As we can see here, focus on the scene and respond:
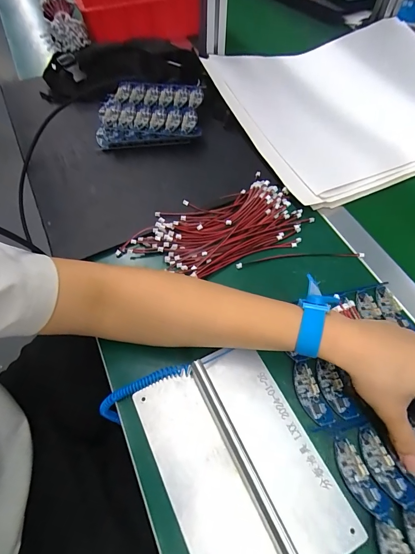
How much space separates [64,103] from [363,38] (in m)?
0.677

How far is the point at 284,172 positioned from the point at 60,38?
2.078 feet

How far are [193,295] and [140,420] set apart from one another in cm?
13.7

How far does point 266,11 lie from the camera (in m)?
0.989

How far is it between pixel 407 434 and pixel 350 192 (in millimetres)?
333

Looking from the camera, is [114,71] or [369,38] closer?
[114,71]

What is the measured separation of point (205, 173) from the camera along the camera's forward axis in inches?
20.71

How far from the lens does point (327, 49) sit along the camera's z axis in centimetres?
70.8

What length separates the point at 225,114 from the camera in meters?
0.576

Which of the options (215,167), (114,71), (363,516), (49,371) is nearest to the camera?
(363,516)

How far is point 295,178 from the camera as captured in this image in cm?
49.0

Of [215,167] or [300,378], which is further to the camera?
[215,167]

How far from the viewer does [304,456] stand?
305mm

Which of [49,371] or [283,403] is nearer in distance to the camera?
[283,403]

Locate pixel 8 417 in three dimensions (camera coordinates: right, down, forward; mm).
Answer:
(-206, 146, 330)

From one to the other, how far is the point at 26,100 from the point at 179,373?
636mm

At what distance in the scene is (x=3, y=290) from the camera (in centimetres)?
26.0

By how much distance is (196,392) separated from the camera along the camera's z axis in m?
0.337

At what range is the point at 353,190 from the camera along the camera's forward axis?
0.482 m

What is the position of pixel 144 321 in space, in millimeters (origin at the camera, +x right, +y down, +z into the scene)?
(-66, 47, 334)

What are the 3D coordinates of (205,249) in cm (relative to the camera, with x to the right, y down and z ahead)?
(-0.2, -3.8, 43.3)

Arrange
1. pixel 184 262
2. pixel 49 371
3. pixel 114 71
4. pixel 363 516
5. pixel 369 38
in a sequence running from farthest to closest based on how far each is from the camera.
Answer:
1. pixel 369 38
2. pixel 114 71
3. pixel 49 371
4. pixel 184 262
5. pixel 363 516

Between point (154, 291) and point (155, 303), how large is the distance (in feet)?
0.041
